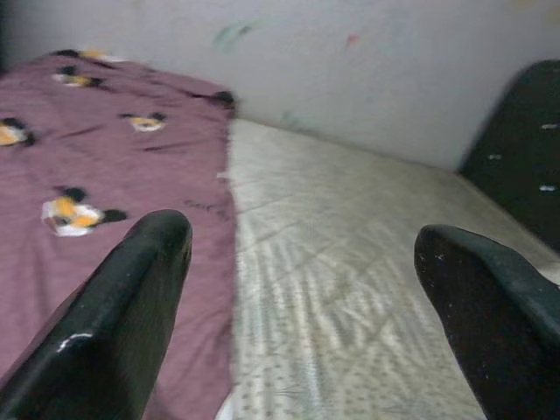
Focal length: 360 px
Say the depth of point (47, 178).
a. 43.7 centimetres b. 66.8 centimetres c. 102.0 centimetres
b
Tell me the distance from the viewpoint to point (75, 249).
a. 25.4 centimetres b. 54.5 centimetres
b
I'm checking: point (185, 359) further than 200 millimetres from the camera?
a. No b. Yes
b
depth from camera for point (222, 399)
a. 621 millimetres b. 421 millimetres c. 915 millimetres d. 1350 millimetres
b
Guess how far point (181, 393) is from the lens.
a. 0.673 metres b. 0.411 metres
b
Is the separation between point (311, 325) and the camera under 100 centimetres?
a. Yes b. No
a
